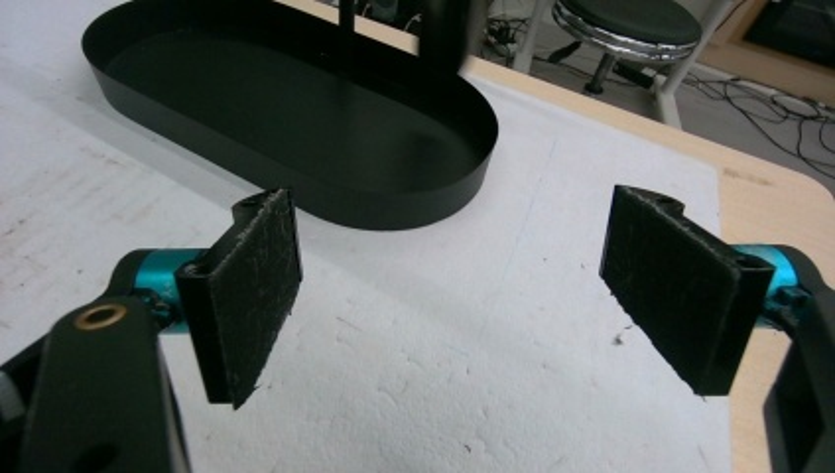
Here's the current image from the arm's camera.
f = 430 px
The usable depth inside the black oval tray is 1.1 inches.
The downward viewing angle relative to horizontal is 48°.
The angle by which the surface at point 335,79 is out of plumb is 86°.
